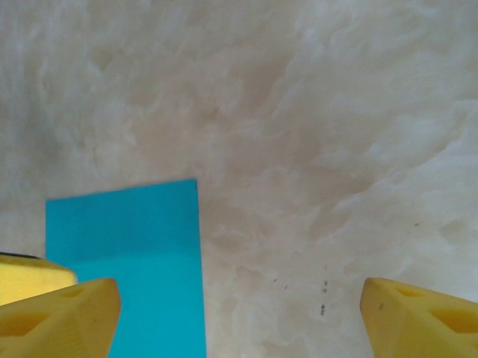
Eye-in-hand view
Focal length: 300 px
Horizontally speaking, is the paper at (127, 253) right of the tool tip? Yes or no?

No.

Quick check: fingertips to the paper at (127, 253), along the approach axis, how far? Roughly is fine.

13 cm.

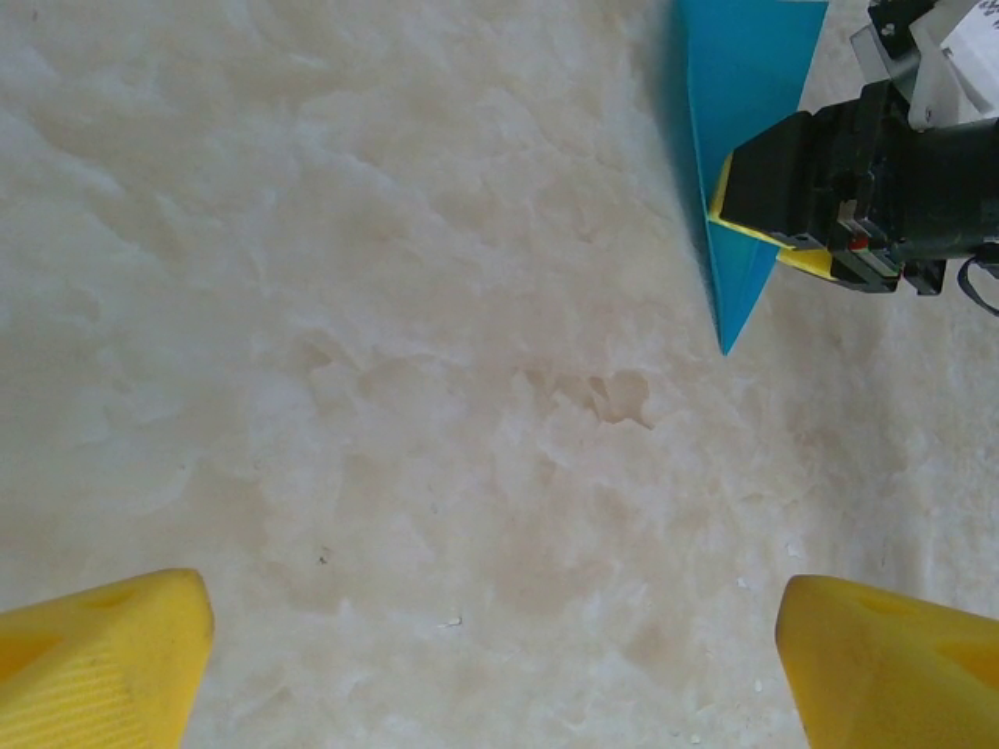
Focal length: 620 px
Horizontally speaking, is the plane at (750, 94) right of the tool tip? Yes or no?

Yes.

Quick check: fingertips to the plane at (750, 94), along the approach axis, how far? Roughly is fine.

31 cm.

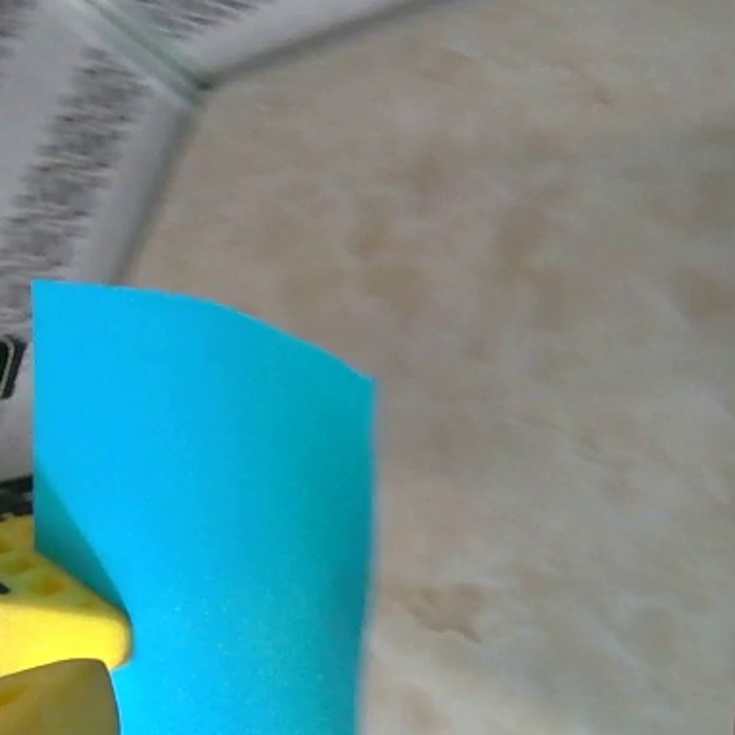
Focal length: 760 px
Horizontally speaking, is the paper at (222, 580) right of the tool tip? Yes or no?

No.

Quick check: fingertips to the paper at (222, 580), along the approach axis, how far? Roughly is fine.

10 cm.

